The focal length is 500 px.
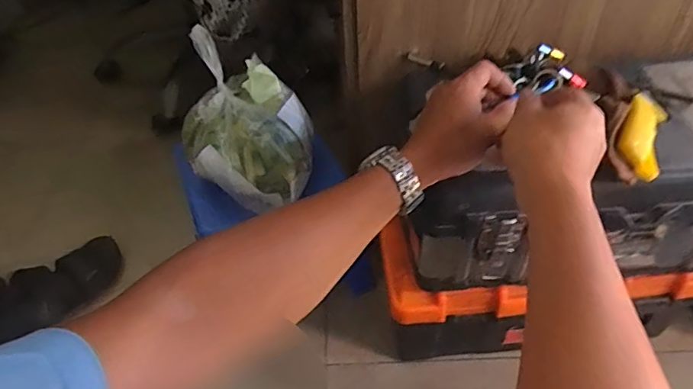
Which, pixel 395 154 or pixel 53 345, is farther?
pixel 395 154

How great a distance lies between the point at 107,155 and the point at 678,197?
4.161ft

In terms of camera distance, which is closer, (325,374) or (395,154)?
(395,154)

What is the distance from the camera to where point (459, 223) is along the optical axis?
0.52 meters

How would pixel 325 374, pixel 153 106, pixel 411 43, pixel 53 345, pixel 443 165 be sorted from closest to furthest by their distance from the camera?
pixel 53 345 → pixel 443 165 → pixel 411 43 → pixel 325 374 → pixel 153 106

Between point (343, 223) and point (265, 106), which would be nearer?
point (343, 223)

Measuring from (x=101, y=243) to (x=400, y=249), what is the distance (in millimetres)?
646

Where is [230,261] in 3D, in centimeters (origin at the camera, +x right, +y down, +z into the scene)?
(-8.9, 5.1, 38.0)

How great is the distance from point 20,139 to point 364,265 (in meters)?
1.05

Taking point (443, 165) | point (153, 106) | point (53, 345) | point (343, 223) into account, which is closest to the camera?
point (53, 345)

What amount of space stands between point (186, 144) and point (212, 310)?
0.39 meters

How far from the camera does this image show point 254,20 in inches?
34.80

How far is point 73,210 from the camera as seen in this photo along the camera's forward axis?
137.6cm

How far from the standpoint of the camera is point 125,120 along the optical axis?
1.33 meters

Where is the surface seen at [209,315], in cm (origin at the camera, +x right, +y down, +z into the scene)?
(-10.1, 9.0, 36.7)

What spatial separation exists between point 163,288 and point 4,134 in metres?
1.28

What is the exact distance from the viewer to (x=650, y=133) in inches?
19.96

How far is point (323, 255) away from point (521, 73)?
35.2cm

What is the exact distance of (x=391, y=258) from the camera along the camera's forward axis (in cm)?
68.0

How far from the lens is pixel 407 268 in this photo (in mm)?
662

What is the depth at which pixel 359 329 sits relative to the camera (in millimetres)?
880

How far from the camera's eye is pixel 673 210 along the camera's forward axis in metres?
0.52

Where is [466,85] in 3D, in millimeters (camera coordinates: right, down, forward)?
(114, -103, 469)
